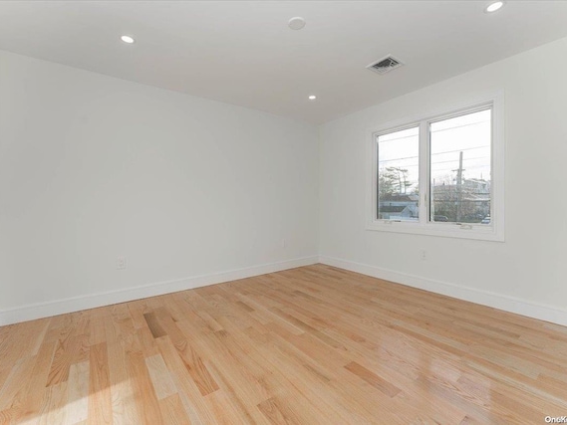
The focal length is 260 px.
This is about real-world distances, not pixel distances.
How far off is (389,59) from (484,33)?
75 centimetres

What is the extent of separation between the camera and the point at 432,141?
10.8 ft

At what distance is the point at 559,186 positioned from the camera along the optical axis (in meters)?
2.31

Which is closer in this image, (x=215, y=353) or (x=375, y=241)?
(x=215, y=353)

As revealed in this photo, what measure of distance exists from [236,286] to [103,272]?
1.51 m

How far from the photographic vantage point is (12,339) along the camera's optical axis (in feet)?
6.78

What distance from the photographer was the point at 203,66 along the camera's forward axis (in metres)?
2.67

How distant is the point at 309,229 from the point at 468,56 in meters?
3.10

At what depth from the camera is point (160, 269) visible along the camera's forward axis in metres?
3.14

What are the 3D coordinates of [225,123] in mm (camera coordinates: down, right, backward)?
(-1244, -809, -3643)

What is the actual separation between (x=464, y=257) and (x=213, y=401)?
287 cm

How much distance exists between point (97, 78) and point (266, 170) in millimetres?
2305

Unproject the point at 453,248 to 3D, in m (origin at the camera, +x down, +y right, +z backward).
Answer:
(0.41, 1.95, -3.00)

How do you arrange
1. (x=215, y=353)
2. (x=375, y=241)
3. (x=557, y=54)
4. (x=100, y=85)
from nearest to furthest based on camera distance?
1. (x=215, y=353)
2. (x=557, y=54)
3. (x=100, y=85)
4. (x=375, y=241)

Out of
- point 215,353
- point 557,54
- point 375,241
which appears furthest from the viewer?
point 375,241

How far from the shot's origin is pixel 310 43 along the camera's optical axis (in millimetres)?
2296

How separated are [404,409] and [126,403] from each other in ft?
4.81

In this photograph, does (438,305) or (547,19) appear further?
(438,305)

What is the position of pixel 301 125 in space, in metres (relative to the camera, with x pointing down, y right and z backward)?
(-1.51, 0.31, -4.52)

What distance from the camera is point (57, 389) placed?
1.50 m

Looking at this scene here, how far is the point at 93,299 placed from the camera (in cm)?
271

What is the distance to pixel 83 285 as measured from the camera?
2678 mm

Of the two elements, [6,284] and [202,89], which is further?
[202,89]
